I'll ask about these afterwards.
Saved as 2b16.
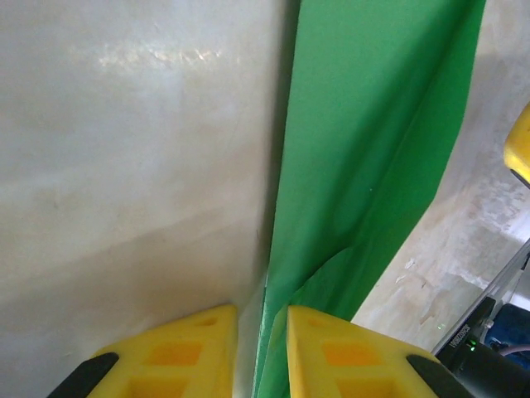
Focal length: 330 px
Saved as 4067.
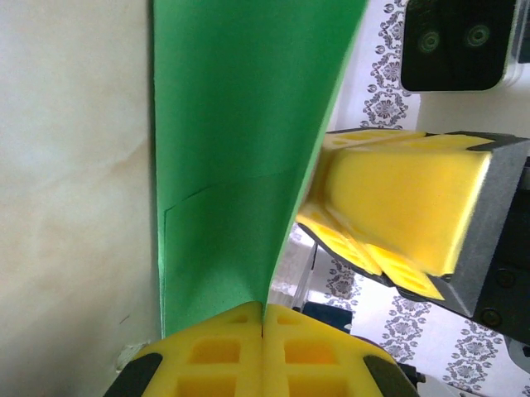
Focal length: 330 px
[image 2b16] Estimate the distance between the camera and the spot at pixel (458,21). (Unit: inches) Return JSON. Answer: {"result_in": 4.3}
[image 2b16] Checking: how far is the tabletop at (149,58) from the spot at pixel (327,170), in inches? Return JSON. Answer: {"result_in": 2.3}
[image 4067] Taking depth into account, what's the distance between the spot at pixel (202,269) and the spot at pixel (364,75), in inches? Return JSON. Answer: {"result_in": 21.3}
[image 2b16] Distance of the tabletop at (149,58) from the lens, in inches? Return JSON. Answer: {"result_in": 2.2}
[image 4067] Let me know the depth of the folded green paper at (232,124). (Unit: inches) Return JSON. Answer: {"result_in": 2.7}
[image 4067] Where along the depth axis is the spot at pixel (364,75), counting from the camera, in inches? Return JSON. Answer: {"result_in": 21.2}
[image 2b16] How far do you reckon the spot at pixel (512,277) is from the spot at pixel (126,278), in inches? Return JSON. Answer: {"result_in": 23.9}
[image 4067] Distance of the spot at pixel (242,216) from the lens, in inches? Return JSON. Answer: {"result_in": 3.1}
